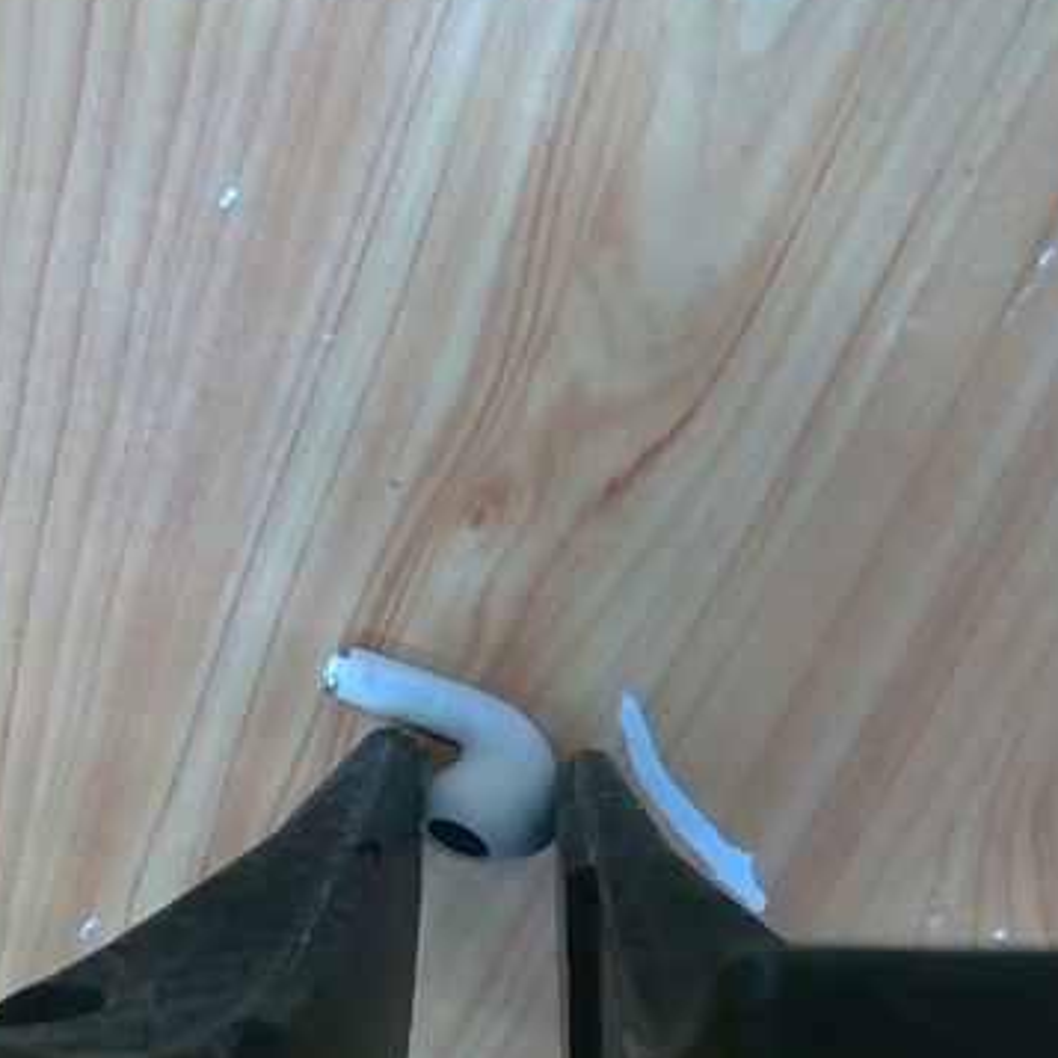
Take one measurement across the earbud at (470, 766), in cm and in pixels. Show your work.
Real size ~ 2.8 cm
Endpoints: (402, 664), (531, 856)
Apparent size = sqrt((531 - 402)**2 + (856 - 664)**2) = 231 px
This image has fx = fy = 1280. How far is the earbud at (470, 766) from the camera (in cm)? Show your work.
Distance from the camera = focal length * real size / apparent size = 1280 * 2.8 / 231 = 15.5 cm
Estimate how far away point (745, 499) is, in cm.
13.9
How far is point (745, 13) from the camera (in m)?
0.122
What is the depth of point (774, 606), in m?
0.144
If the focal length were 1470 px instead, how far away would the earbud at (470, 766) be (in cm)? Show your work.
Distance from the camera = focal length * real size / apparent size = 1470 * 2.8 / 231 = 17.8 cm
